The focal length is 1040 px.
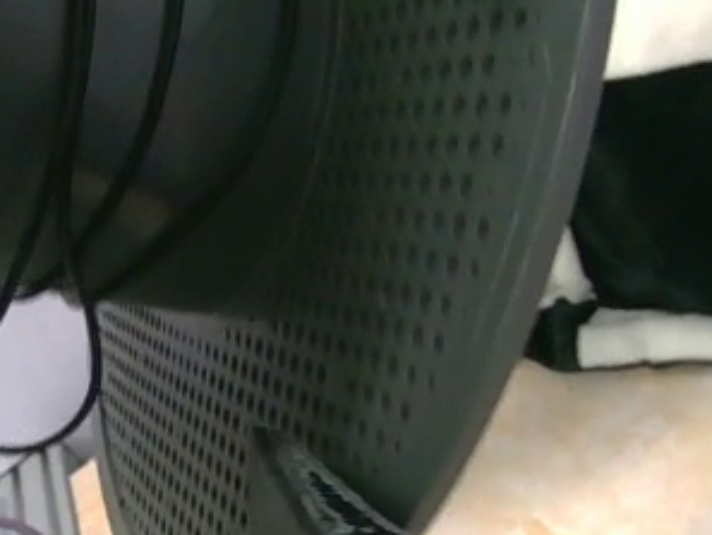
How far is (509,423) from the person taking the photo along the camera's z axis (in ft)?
1.906

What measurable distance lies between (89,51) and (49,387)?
2.327 ft

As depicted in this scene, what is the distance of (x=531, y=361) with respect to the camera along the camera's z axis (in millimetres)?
609

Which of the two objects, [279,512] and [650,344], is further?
[650,344]

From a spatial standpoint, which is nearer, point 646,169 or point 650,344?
point 646,169

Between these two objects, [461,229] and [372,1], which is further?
[372,1]

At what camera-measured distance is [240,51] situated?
0.514 feet

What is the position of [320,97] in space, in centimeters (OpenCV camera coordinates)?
(-0.6, -2.6, 16.1)

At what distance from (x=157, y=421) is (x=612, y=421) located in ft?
1.257

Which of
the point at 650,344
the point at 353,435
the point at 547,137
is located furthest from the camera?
the point at 650,344

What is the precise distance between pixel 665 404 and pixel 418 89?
0.430 metres

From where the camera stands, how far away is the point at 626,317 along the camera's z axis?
1.861 ft

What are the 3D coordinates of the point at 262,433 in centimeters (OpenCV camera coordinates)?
(-1.4, 2.4, 15.3)

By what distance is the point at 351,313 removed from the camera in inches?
5.82

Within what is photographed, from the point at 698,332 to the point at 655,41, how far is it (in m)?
0.147

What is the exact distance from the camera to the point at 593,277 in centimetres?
57.0

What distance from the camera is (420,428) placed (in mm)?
129

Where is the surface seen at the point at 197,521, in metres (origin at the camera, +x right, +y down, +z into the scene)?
(-0.028, 0.045, 0.180)

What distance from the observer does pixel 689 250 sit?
0.518m

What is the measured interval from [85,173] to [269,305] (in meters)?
0.037

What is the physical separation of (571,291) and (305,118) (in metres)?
0.447

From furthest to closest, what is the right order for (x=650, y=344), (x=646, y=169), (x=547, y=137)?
1. (x=650, y=344)
2. (x=646, y=169)
3. (x=547, y=137)

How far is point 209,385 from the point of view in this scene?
0.599ft
